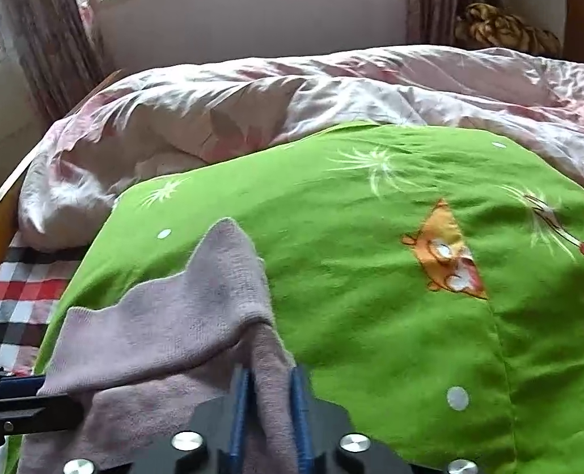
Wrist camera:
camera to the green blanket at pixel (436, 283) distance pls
16.1 cm
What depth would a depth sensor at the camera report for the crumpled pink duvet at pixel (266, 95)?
48.4 cm
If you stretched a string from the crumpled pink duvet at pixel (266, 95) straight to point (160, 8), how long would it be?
139.1 cm
